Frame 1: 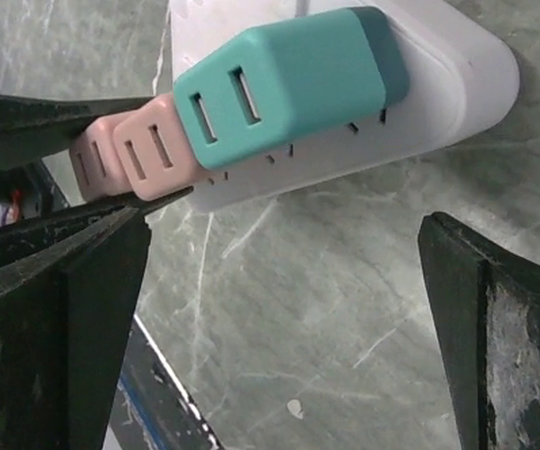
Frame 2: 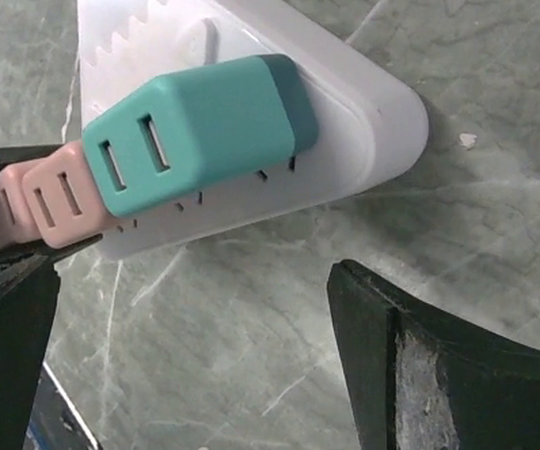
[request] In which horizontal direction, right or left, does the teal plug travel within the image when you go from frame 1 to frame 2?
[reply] Left
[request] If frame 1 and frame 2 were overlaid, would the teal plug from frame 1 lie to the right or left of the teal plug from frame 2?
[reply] Right
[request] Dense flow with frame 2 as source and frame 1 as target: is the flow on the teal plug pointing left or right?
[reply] Right
